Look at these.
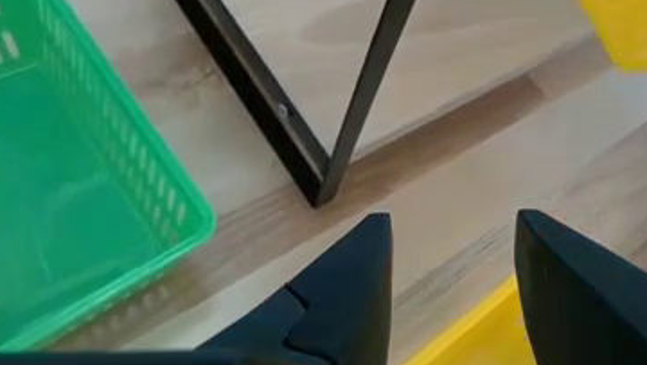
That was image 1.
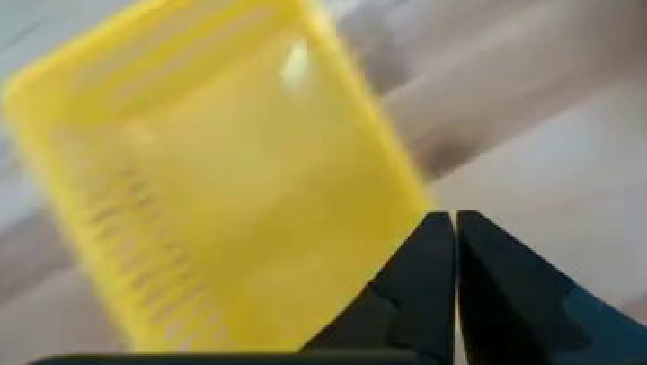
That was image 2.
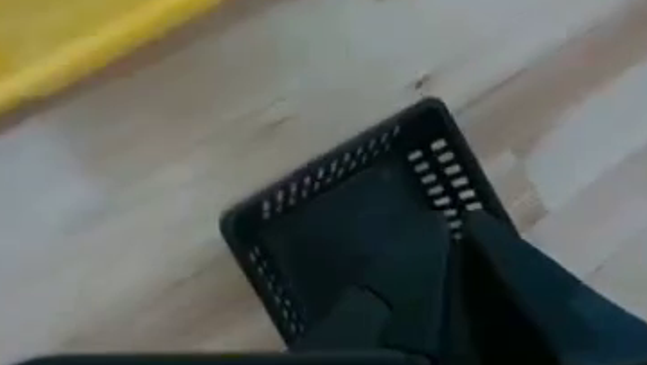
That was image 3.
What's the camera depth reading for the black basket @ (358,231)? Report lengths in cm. 30.6cm or so.
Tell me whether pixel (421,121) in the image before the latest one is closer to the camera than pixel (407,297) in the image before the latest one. No.
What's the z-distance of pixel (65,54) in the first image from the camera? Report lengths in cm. Looks like 26.7cm.
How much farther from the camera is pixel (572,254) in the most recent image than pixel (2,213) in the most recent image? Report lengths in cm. It's 5.0cm deeper.
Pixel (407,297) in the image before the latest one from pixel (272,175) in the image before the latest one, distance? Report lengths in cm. I'd say 19.5cm.
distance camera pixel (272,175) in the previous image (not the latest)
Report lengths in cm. 26.3cm, roughly.
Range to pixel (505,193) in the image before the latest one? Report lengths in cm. Depth: 24.9cm.
